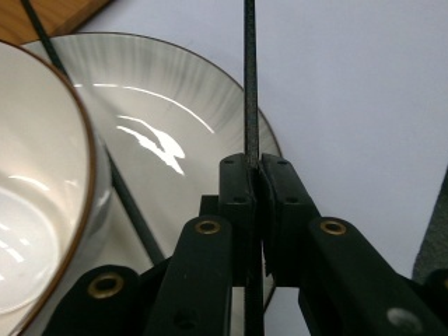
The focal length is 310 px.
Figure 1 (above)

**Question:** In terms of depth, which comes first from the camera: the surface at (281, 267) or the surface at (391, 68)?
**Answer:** the surface at (281, 267)

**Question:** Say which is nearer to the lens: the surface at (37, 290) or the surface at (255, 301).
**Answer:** the surface at (255, 301)

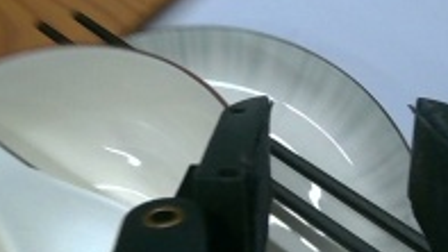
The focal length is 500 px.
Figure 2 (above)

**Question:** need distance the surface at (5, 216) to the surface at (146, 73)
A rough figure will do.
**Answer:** around 6 cm

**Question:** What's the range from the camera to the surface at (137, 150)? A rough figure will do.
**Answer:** around 19 cm

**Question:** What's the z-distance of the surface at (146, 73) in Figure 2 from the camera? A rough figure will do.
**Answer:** around 17 cm

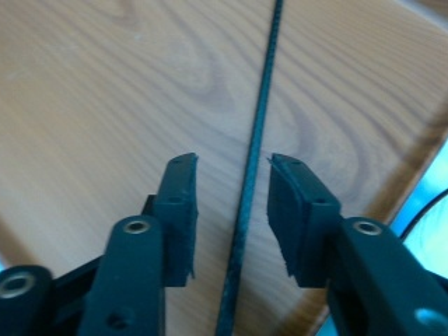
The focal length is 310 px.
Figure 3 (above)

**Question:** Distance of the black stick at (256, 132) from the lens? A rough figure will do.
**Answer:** around 15 cm

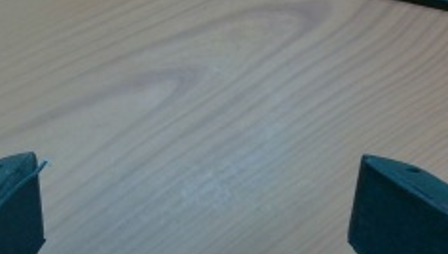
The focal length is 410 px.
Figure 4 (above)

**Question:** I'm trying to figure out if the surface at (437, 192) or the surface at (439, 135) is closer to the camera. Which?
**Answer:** the surface at (437, 192)

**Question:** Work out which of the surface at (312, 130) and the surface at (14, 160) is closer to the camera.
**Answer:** the surface at (14, 160)

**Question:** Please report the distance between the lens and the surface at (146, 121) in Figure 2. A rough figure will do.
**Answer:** around 18 cm

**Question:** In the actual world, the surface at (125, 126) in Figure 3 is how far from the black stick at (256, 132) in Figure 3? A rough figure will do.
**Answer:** around 7 cm

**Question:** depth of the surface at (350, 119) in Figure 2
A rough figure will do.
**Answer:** around 21 cm

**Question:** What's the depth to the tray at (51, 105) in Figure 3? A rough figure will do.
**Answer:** around 15 cm

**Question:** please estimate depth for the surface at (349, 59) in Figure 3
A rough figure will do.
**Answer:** around 18 cm

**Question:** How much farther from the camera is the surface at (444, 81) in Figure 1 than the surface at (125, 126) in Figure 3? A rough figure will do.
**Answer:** 5 cm

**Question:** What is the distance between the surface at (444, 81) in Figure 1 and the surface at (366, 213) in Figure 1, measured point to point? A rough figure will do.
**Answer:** around 12 cm

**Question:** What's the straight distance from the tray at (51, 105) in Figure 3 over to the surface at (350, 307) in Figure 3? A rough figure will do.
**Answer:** around 15 cm

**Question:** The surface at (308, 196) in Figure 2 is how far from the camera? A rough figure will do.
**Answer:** around 21 cm

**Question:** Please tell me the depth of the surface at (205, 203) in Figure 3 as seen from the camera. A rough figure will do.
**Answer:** around 14 cm

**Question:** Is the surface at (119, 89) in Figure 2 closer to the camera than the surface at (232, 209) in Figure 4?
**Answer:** no

